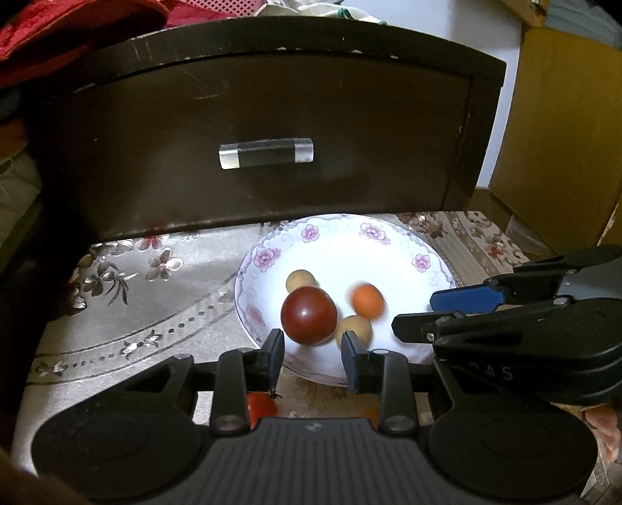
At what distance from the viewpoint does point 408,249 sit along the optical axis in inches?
10.36

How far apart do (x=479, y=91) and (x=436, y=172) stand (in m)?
0.12

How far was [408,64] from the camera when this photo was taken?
218 millimetres

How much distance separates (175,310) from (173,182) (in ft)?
0.43

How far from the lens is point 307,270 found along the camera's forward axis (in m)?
0.27

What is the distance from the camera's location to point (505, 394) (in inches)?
2.47

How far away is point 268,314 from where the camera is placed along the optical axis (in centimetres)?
22.3

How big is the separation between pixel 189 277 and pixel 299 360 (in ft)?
0.47

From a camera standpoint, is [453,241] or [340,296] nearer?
[340,296]

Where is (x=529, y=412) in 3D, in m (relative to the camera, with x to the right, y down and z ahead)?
(0.056, 0.037, 0.052)

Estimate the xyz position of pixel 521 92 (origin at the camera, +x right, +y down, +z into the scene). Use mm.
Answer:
(605, -514, 553)

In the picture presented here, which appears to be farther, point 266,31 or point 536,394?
point 266,31

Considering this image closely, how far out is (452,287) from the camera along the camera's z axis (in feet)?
0.71

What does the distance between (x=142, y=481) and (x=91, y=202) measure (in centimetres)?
33.0

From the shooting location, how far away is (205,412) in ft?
0.56

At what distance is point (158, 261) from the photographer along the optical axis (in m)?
0.28

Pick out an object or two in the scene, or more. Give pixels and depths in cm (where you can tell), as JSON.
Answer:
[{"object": "wooden cabinet", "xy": [563, 136]}, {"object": "small red fruit", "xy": [261, 406], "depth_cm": 16.2}, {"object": "dark red fruit", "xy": [308, 316], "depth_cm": 18.9}, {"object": "clear handle", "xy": [266, 154]}, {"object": "motion-blurred orange", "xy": [367, 301], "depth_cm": 22.0}]

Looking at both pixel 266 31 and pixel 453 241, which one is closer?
pixel 266 31
